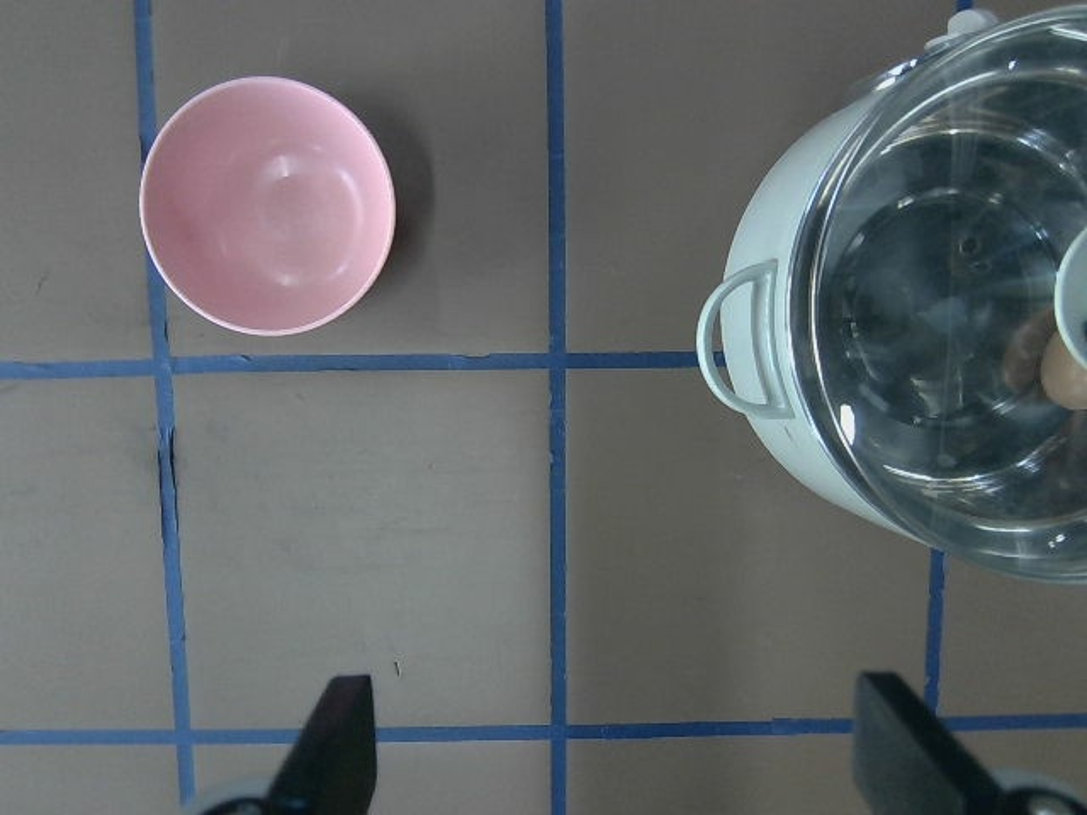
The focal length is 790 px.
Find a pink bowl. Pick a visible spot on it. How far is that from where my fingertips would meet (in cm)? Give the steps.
Where the fingertips would meet: at (608, 692), depth ≈ 16.0 cm
Pink bowl: at (265, 187), depth ≈ 45.9 cm
Forward = object depth - fingertip depth = 45.9 - 16.0 = 29.9 cm
Right of the fingertips ≈ -17.8 cm
Down from the fingertips ≈ -18.6 cm
Straight-line distance = √(forward² + right² + down²) = √(29.9² + (-17.8)² + (-18.6)²) = 39.5 cm
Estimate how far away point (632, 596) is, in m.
0.497
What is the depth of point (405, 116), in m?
0.465
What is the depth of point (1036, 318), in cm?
43.4
